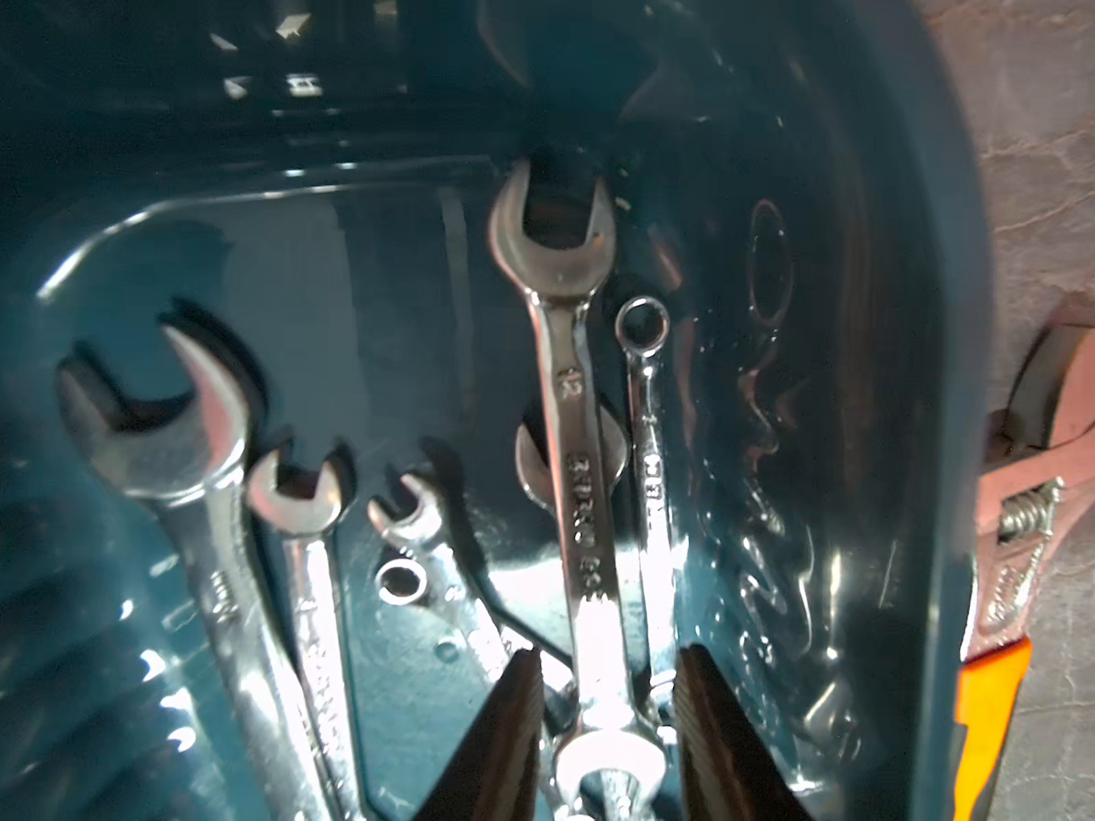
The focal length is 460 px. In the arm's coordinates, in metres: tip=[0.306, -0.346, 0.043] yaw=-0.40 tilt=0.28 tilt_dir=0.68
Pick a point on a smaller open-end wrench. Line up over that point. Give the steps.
Smaller open-end wrench: at (643, 346)
Where the gripper would land: (600, 613)
Gap right in the picture ≈ 0.011 m
Gap up in the picture ≈ 0.059 m
Picture right, in the arm's axes = (cos(yaw), sin(yaw)) = (cos(-0.40), sin(-0.40)) = (0.921, -0.389)
Picture up, in the arm's axes = (-sin(yaw), cos(yaw)) = (0.389, 0.921)
Move = gap right × picture right + gap up × picture up = 0.011 × (0.921, -0.389) + 0.059 × (0.389, 0.921) = (0.033, 0.050) m
Target = tip + move = (0.306, -0.346) + (0.033, 0.050) = (0.339, -0.296) m
Length of the move = √(0.033² + 0.050²) = 0.060 m
Already lined up (within 0.02 m)? 0.060 ≥ 0.02, so no
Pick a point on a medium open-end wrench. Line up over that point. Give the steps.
Medium open-end wrench: at (173, 466)
Where the gripper would land: (600, 613)
Gap right in the picture ≈ -0.090 m
Gap up in the picture ≈ 0.037 m
Picture right, in the arm's axes = (cos(yaw), sin(yaw)) = (cos(-0.40), sin(-0.40)) = (0.921, -0.389)
Picture up, in the arm's axes = (-sin(yaw), cos(yaw)) = (0.389, 0.921)
Move = gap right × picture right + gap up × picture up = -0.090 × (0.921, -0.389) + 0.037 × (0.389, 0.921) = (-0.068, 0.069) m
Target = tip + move = (0.306, -0.346) + (-0.068, 0.069) = (0.238, -0.277) m
Length of the move = √((-0.068)² + 0.069²) = 0.097 m
Already lined up (within 0.02 m)? 0.097 ≥ 0.02, so no
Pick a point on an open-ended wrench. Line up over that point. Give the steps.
Open-ended wrench: at (556, 278)
Where the gripper would land: (600, 613)
Gap right in the picture ≈ -0.009 m
Gap up in the picture ≈ 0.073 m
Picture right, in the arm's axes = (cos(yaw), sin(yaw)) = (cos(-0.40), sin(-0.40)) = (0.921, -0.389)
Picture up, in the arm's axes = (-sin(yaw), cos(yaw)) = (0.389, 0.921)
Move = gap right × picture right + gap up × picture up = -0.009 × (0.921, -0.389) + 0.073 × (0.389, 0.921) = (0.020, 0.071) m
Target = tip + move = (0.306, -0.346) + (0.020, 0.071) = (0.326, -0.275) m
Length of the move = √(0.020² + 0.071²) = 0.074 m
Already lined up (within 0.02 m)? 0.074 ≥ 0.02, so no
